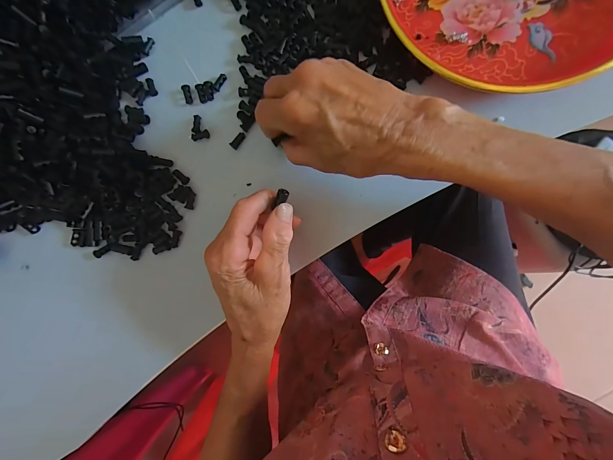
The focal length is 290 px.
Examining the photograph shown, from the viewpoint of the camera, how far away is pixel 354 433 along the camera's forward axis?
19.6 cm

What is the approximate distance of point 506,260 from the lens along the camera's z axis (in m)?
0.423

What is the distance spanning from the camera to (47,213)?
11.21 inches

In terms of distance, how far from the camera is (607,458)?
134 millimetres

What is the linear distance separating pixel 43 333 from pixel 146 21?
15.59 inches

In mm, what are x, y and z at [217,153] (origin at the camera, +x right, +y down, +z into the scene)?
(-84, -71, 272)

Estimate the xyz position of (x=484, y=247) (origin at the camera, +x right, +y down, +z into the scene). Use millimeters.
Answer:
(272, 27, 442)

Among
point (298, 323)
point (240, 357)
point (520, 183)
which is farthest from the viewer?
point (298, 323)

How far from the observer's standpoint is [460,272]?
413 mm

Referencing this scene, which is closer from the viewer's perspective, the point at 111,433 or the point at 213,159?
the point at 213,159

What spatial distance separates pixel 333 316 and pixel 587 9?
40.0 cm

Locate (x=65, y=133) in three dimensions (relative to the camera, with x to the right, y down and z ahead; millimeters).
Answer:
(-222, -89, 267)

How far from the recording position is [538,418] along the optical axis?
16.2 centimetres

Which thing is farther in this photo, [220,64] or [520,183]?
[220,64]

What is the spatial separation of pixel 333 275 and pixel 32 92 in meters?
0.408

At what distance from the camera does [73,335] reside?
0.403 m

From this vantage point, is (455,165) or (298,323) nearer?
(455,165)

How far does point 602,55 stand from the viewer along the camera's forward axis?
9.12 inches

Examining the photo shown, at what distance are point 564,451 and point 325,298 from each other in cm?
31.4

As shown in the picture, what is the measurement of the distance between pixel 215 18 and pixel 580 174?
0.315 m

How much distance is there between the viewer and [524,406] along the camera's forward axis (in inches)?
6.66

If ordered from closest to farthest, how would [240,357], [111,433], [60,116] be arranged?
[240,357]
[60,116]
[111,433]

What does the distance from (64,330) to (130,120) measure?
31.2 cm
